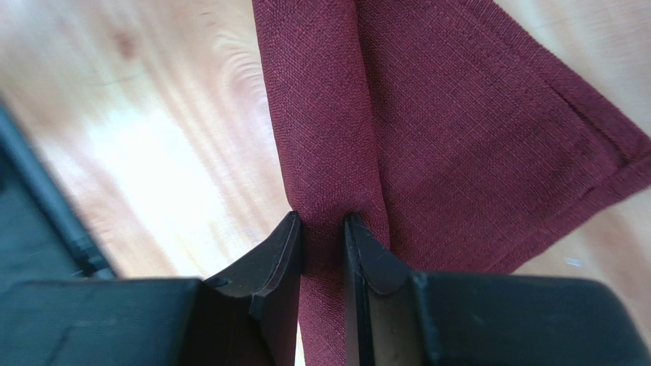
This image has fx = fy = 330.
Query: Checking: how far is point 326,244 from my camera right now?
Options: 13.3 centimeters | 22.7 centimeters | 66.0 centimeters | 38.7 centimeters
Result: 13.3 centimeters
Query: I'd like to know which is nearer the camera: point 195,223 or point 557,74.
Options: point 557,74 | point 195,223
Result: point 557,74
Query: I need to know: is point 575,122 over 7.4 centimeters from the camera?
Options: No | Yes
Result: Yes
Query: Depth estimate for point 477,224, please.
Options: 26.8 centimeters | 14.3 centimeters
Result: 14.3 centimeters
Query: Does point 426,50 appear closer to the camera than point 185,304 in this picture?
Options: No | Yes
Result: No
